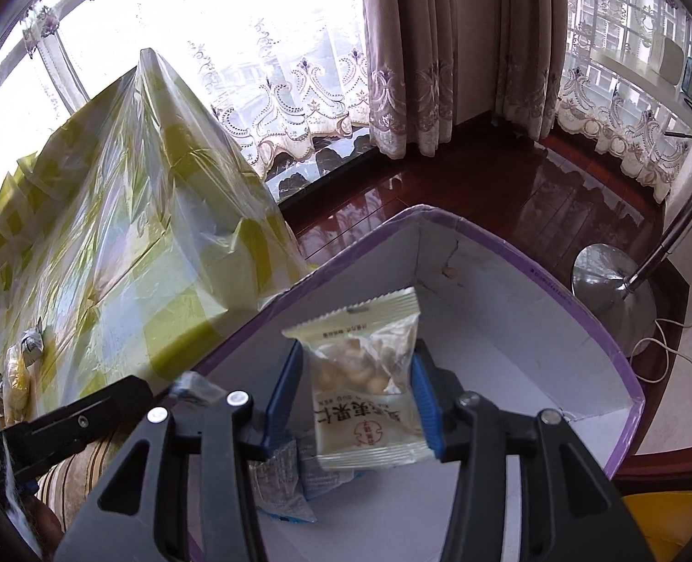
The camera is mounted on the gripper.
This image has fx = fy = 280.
distance camera to pixel [396, 212] (metres)	1.037
pixel [556, 99] → pixel [300, 57] length (metres)	1.103
more remote of pixel [472, 150] and pixel [300, 57]	pixel [472, 150]
